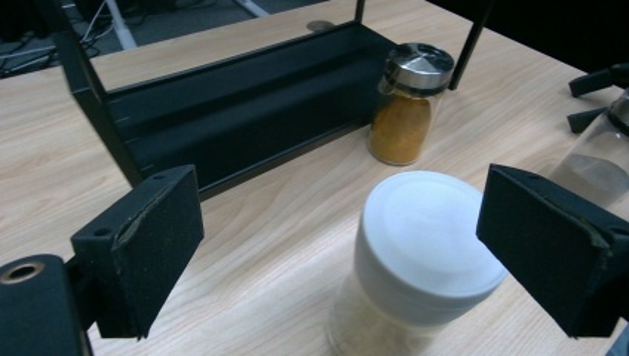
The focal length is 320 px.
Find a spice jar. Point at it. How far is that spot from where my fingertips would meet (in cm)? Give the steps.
Where the fingertips would meet: at (342, 199), depth ≈ 11.4 cm
Spice jar: at (420, 64), depth ≈ 26.1 cm
Forward = object depth - fingertip depth = 26.1 - 11.4 = 14.7 cm
Right of the fingertips ≈ 7.6 cm
Down from the fingertips ≈ -10.0 cm
Distance = √(forward² + right² + down²) = √(14.7² + 7.6² + (-10.0)²) = 19.3 cm
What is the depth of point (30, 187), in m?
0.274
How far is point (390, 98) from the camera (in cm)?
27.7
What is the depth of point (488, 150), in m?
0.337
